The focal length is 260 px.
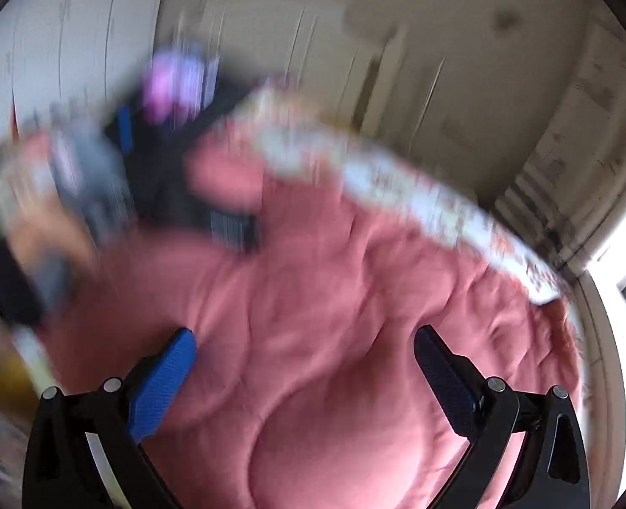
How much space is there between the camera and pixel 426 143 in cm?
98.3

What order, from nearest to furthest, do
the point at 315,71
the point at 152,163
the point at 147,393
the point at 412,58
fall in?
the point at 147,393
the point at 152,163
the point at 412,58
the point at 315,71

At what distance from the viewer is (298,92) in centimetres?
97.2

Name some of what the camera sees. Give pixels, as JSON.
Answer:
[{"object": "coat", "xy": [304, 252]}]

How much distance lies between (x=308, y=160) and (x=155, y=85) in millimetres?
301

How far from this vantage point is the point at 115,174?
0.101m

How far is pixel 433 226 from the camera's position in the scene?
34.7cm

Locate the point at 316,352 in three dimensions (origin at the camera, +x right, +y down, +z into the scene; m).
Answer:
(0.003, 0.062, 0.157)

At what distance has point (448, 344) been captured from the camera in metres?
0.184

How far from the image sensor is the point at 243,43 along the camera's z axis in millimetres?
1030

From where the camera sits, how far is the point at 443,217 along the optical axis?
0.377 m

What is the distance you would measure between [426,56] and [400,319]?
1.100m

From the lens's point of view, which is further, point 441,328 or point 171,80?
point 441,328

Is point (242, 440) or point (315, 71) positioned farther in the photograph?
point (315, 71)

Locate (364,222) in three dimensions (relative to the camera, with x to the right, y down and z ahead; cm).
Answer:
(5.3, -3.3, 26.5)

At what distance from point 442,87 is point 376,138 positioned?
392 mm

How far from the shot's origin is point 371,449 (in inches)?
4.61

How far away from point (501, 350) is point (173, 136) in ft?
0.978
